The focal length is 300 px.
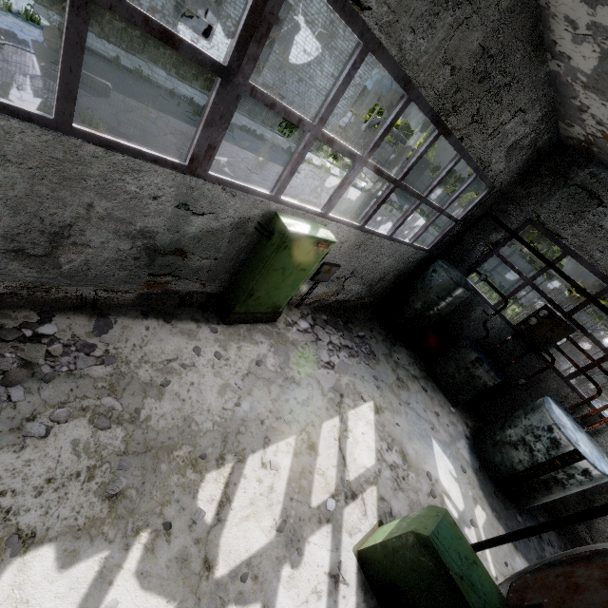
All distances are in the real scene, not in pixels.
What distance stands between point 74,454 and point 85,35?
4.18 m

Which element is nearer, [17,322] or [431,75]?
[17,322]

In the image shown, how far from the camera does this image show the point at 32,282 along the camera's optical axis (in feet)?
13.2

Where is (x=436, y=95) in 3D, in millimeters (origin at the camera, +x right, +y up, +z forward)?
(2154, 3389, 4941)

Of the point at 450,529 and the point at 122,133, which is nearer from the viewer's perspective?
the point at 450,529

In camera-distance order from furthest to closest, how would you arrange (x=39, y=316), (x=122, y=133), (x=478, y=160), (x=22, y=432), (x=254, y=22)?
(x=122, y=133)
(x=478, y=160)
(x=39, y=316)
(x=22, y=432)
(x=254, y=22)

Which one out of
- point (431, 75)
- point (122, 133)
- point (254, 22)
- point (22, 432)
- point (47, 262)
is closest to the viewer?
point (254, 22)

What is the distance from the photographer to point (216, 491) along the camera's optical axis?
4043 mm

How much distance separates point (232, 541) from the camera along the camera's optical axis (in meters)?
3.77

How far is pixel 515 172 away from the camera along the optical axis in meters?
8.45

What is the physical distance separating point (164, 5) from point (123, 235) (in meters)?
24.6

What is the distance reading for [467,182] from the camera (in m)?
7.73

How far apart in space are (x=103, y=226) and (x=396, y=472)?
6644 mm

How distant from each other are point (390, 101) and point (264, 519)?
62793mm

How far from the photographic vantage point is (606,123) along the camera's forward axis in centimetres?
598

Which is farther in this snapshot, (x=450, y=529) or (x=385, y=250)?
(x=385, y=250)

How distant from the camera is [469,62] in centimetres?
475

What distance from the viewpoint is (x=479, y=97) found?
215 inches

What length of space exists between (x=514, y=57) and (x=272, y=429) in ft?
24.7

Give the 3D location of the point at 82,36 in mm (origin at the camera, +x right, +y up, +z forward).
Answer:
(-1890, 2278, 2590)

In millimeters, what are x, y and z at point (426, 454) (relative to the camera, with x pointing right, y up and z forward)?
(2833, -3494, 7055)

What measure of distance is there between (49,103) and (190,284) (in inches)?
297

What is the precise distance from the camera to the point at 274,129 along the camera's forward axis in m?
23.0
